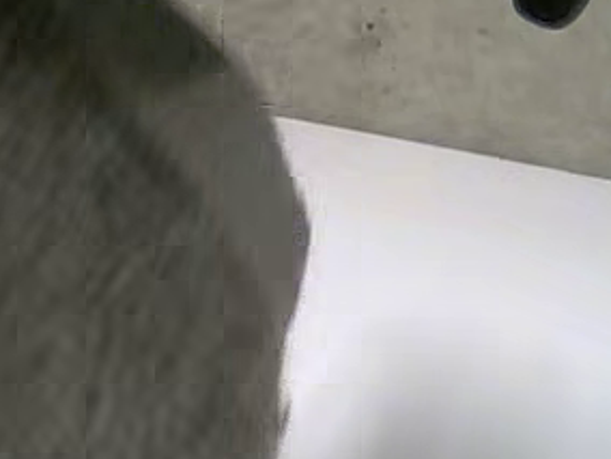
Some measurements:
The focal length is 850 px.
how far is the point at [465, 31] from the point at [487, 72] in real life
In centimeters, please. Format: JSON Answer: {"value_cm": 3.3}
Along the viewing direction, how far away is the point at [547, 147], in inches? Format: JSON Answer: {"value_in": 24.4}
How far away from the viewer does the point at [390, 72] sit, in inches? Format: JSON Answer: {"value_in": 25.1}
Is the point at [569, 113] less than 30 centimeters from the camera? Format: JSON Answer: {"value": false}
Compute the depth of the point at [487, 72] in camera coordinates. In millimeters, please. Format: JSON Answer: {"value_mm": 616}
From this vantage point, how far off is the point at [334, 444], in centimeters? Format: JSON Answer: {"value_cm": 38.3}
